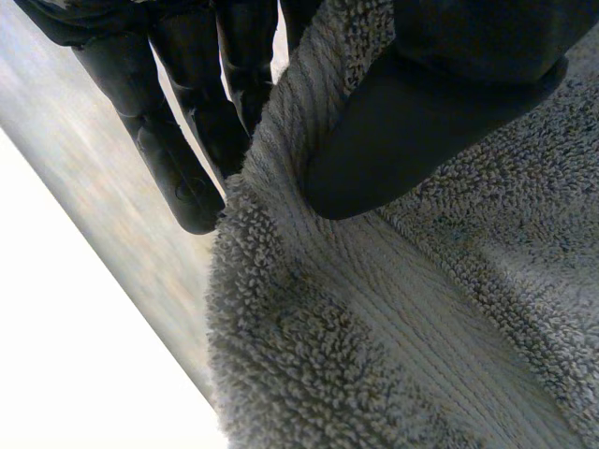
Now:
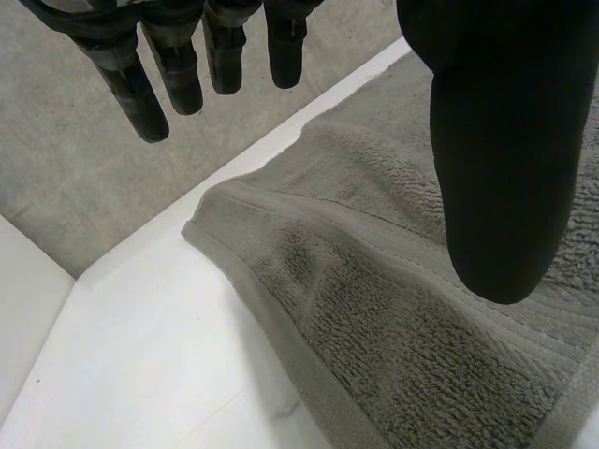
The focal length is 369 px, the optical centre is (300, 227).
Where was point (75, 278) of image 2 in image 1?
out of view
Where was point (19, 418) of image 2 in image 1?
out of view
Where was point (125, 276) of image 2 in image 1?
out of view
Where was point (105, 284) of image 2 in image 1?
out of view
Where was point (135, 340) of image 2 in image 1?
out of view
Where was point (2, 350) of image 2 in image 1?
out of view
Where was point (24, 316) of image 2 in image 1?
out of view
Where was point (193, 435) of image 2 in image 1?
out of view
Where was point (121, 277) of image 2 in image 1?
out of view
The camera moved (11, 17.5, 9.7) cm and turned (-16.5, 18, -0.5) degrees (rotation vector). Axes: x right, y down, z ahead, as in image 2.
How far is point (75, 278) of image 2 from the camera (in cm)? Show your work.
In image 1: out of view, so can't triangulate
Depth ≈ 65.6 cm
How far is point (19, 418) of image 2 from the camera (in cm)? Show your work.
In image 1: out of view, so can't triangulate
Depth ≈ 32.5 cm
